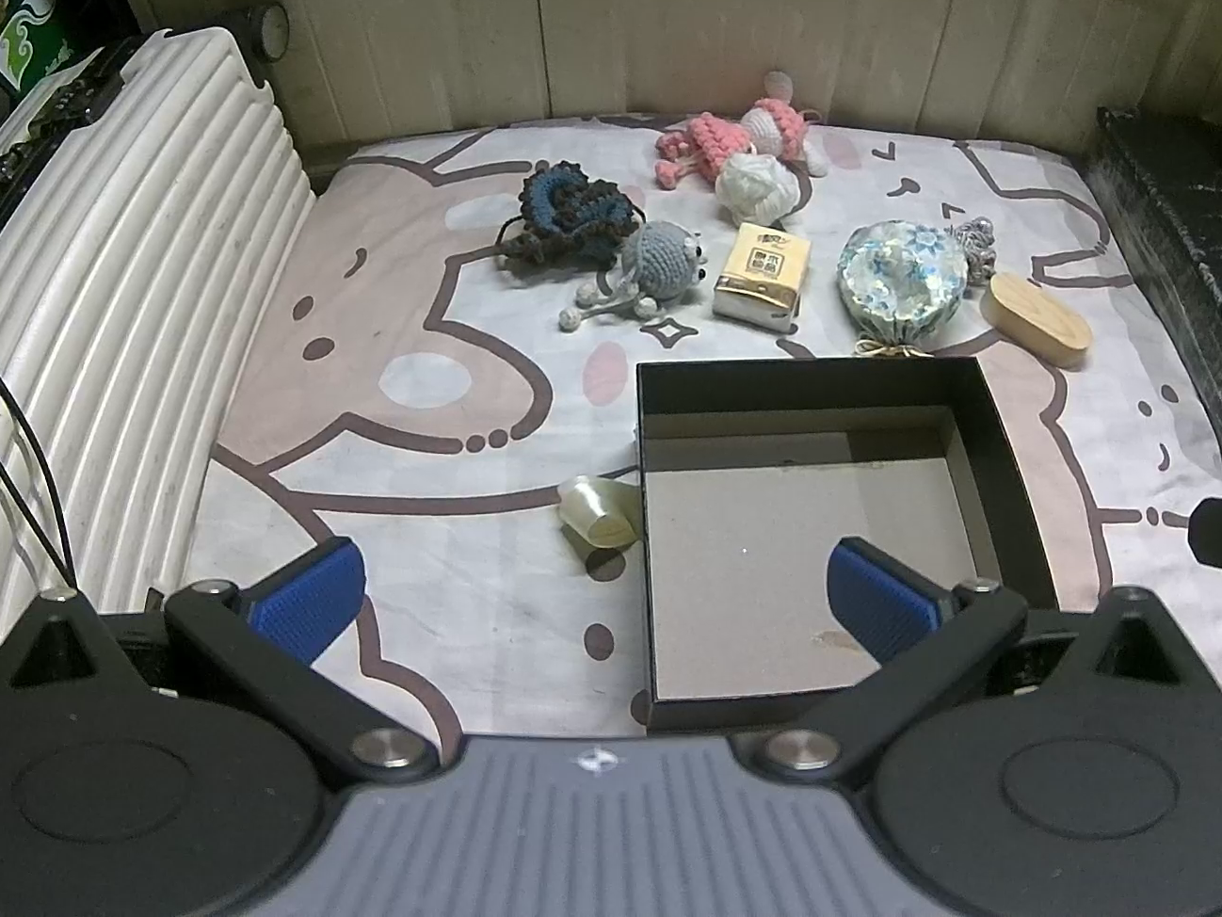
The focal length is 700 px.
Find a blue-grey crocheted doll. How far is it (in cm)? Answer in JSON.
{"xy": [662, 260], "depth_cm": 44.8}
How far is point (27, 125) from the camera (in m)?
0.37
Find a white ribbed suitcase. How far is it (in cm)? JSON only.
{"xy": [118, 298], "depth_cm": 33.8}
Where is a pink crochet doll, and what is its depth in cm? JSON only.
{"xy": [772, 128], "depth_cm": 53.5}
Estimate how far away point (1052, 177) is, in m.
0.56
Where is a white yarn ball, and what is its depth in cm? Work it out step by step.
Position in the image: (756, 187)
Opposite edges: (734, 154), (779, 218)
Apparent size = √((779 − 734)² + (218 − 154)²) = 78 px
Real size ≈ 5.8 cm
Depth = focal length × real size ÷ apparent size = 700 × 5.8 ÷ 78 = 52.1 cm
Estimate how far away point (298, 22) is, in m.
0.51
